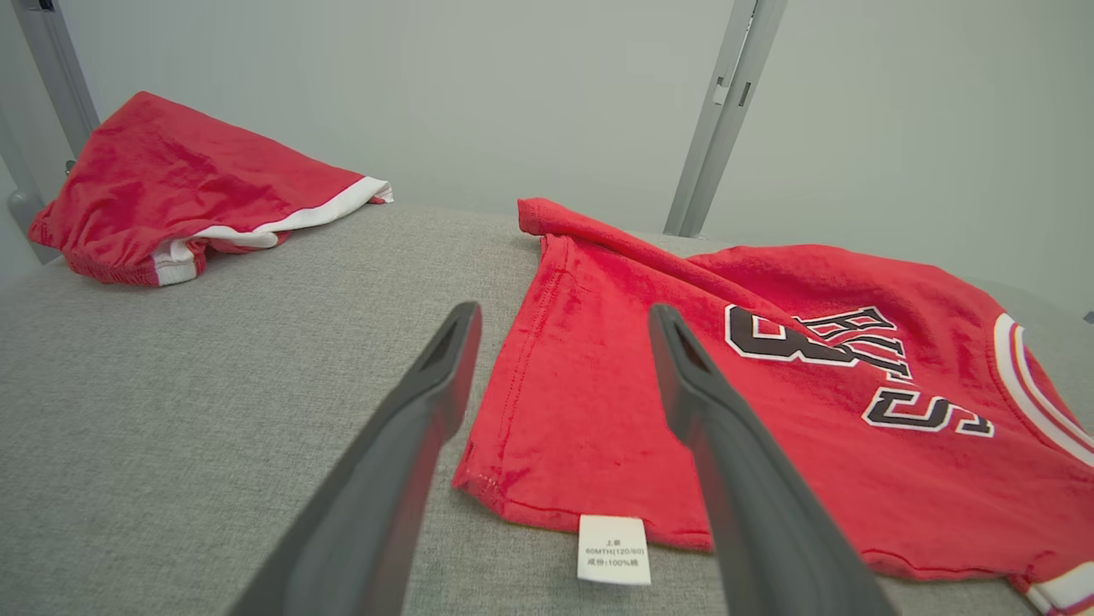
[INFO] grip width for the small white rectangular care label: 1 inch.
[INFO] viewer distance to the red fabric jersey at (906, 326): 12 inches.
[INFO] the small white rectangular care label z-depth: 6 inches.
